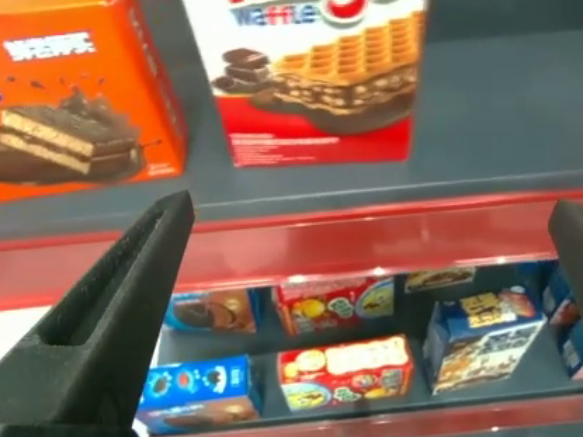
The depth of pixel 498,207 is 9.1 in.
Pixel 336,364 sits 19.8 in from the camera.
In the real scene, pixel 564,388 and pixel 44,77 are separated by 23.7 in, point to point.
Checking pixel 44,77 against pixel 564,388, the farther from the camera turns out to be pixel 564,388.
